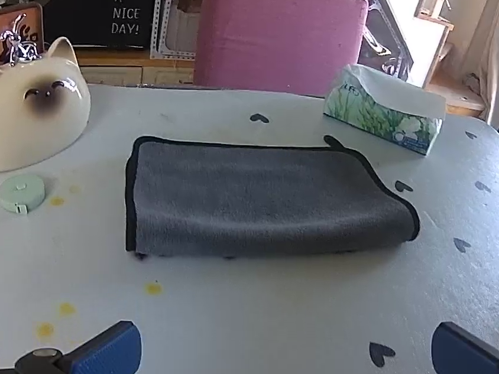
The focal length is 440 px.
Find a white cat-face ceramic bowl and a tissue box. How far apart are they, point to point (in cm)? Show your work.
White cat-face ceramic bowl: pixel (16, 116), depth ≈ 38.1 cm
Tissue box: pixel (381, 105), depth ≈ 61.6 cm
Offset in the image plane ≈ 41.8 cm
Depth offset = 61.6 - 38.1 = 23.5 cm
Distance = √(offset in the image plane² + depth offset²) = √(41.8² + 23.5²) = 48.0 cm
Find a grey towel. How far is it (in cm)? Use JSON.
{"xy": [197, 198], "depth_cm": 43.3}
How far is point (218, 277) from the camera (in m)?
0.376
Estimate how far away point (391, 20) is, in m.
2.091
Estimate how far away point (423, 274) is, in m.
0.440
